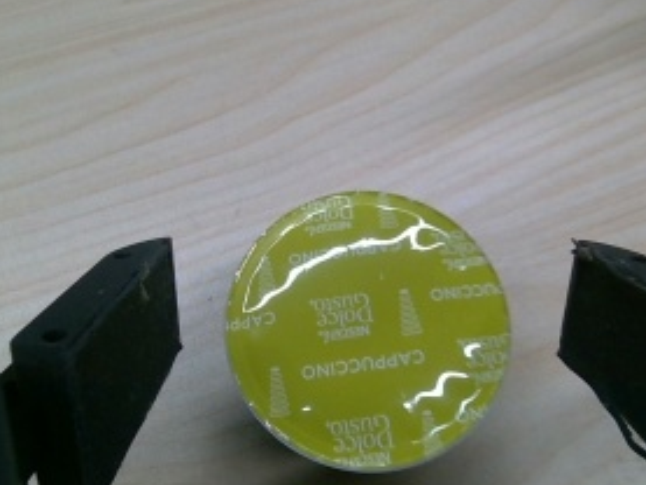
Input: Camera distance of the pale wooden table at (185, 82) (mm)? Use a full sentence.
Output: From the lens, the pale wooden table at (185, 82) is about 173 millimeters away.
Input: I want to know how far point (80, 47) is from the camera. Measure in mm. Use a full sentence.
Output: Point (80, 47) lies at roughly 181 millimeters from the camera.
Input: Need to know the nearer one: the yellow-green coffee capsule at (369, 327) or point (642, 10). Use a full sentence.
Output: The nearer to the camera, of the yellow-green coffee capsule at (369, 327) and point (642, 10), is the yellow-green coffee capsule at (369, 327).
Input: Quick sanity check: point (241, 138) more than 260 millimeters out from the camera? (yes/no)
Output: no
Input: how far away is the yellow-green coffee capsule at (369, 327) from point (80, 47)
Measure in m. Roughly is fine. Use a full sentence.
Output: Between point (80, 47) and the yellow-green coffee capsule at (369, 327), the distance is 0.16 meters.
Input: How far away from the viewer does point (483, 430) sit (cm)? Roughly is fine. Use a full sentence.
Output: In camera coordinates, point (483, 430) has a depth of 12 centimeters.
